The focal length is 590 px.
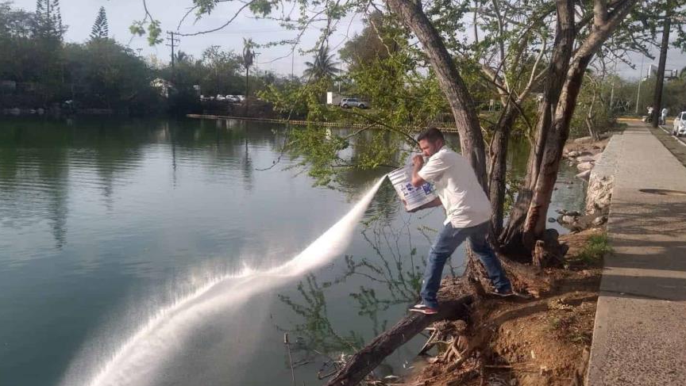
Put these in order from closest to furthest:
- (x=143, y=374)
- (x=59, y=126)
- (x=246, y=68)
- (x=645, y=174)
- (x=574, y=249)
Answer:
(x=143, y=374) → (x=574, y=249) → (x=645, y=174) → (x=59, y=126) → (x=246, y=68)

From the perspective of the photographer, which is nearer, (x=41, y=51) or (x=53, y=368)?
(x=53, y=368)

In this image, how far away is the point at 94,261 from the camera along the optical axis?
1058cm

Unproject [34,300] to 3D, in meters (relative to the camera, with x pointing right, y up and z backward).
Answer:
(-4.55, -1.59, -8.69)

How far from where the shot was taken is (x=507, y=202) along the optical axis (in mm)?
9229

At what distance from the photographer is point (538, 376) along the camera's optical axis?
478 cm

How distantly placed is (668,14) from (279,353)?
6847 millimetres

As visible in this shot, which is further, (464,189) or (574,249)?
(574,249)

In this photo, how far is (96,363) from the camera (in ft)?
22.5

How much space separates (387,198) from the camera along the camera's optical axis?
1644cm

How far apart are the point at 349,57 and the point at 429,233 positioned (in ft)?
14.5

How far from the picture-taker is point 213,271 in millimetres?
10196

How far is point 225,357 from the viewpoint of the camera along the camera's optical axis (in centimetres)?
696

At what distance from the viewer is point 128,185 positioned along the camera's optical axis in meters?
18.9

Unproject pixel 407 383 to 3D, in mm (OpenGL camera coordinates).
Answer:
(634, -1870, -5864)

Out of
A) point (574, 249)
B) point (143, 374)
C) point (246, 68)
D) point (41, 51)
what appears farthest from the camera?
point (246, 68)

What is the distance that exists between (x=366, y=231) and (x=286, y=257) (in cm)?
247

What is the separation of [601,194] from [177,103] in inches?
2647

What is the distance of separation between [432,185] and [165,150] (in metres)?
27.1

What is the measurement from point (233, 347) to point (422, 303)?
268cm

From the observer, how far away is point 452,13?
9.07m

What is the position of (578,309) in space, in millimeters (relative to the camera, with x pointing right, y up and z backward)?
(2134, -1058, -5447)
